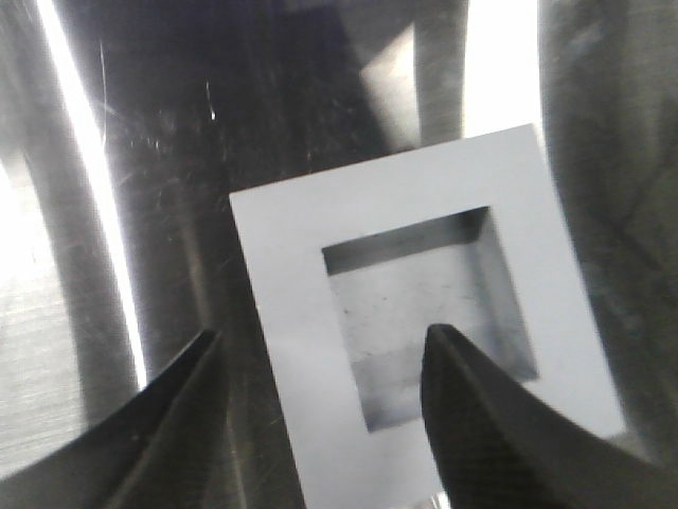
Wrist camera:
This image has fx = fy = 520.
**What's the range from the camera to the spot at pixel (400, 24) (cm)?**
23.3 cm

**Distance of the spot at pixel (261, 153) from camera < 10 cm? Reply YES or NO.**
NO

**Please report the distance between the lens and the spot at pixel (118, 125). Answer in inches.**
8.5 in

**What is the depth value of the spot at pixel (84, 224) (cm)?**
20.9 cm

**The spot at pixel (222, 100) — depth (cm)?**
22.2 cm

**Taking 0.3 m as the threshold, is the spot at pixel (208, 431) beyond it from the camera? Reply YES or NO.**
NO

